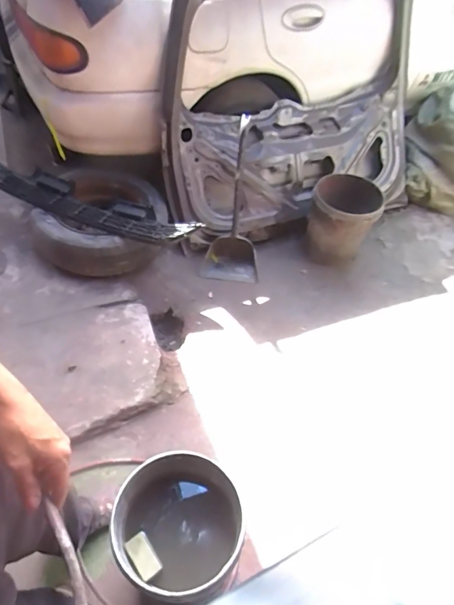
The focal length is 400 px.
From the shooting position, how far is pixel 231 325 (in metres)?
1.680

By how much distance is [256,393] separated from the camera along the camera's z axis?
1.636 m

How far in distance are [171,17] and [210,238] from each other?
2.685 feet

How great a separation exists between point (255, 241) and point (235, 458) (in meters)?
0.990

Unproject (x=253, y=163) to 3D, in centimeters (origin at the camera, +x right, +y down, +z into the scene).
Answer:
(11.1, -59.9, 180.3)

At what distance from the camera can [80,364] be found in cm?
140.2

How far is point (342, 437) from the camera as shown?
1.536 m

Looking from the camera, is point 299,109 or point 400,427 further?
point 299,109

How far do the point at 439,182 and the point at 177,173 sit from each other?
1294 millimetres

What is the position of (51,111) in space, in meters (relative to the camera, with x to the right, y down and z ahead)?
(-0.721, -0.774, 1.651)

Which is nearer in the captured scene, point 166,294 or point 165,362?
point 165,362

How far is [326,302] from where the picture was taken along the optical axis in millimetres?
1781

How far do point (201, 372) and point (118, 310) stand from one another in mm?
434

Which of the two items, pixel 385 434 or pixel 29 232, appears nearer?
pixel 385 434

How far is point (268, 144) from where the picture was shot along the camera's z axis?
1.807 metres

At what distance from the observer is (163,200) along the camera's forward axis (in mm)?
1877

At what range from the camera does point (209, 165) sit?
70.59 inches

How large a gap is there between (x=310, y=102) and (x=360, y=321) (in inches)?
40.55

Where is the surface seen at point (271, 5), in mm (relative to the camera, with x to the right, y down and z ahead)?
(165, -1124, 1630)

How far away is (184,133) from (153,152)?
170 millimetres

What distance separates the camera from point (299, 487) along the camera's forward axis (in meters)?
1.499

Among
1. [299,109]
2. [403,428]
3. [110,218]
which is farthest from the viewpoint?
[299,109]

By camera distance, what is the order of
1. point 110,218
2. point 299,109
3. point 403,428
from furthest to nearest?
point 299,109, point 110,218, point 403,428
